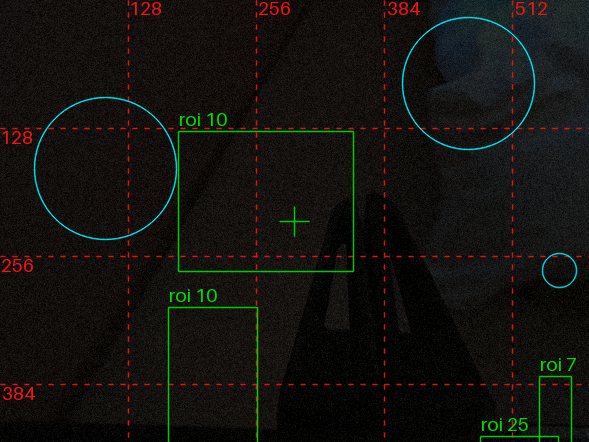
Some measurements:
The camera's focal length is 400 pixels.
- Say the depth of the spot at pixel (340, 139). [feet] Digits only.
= 4.5
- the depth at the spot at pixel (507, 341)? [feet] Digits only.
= 2.7
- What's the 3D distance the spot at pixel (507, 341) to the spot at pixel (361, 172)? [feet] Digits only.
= 2.1
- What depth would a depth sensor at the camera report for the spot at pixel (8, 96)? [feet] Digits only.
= 1.9
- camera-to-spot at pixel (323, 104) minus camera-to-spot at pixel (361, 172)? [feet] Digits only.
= 1.0
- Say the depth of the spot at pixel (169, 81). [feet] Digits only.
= 3.2
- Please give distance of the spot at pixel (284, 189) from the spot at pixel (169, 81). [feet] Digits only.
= 1.4
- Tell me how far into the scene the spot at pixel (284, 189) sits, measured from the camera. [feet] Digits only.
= 3.9
